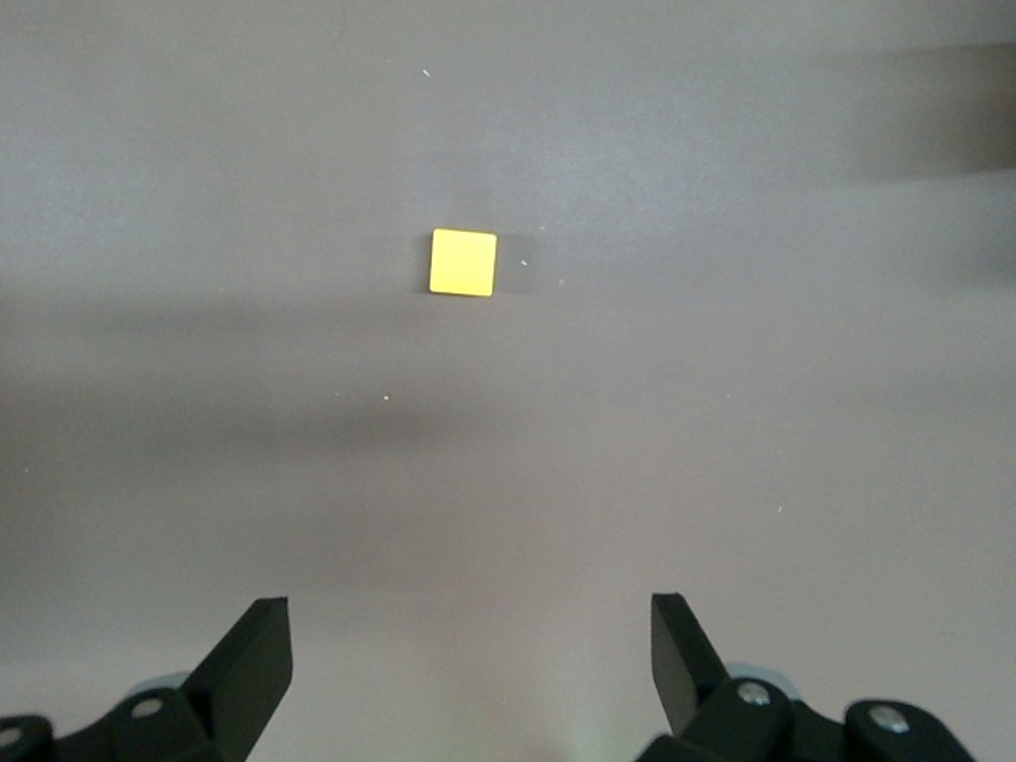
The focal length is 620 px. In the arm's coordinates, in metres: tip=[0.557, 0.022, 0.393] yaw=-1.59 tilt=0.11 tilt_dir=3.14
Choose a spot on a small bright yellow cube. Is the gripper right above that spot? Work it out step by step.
Small bright yellow cube: at (464, 254)
Spot straight below the gripper: (494, 352)
Gap right in the picture ≈ -0.022 m
Gap up in the picture ≈ 0.087 m
Picture right, in the arm's axes = (cos(yaw), sin(yaw)) = (cos(-1.59), sin(-1.59)) = (-0.019, -1.000)
Picture up, in the arm's axes = (-sin(yaw), cos(yaw)) = (1.000, -0.019)
Move = gap right × picture right + gap up × picture up = -0.022 × (-0.019, -1.000) + 0.087 × (1.000, -0.019) = (0.087, 0.020) m
Target = tip + move = (0.557, 0.022) + (0.087, 0.020) = (0.644, 0.042) m
Length of the move = √(0.087² + 0.020²) = 0.089 m
Lined up (within 0.02 m)? 0.089 ≥ 0.02, so no
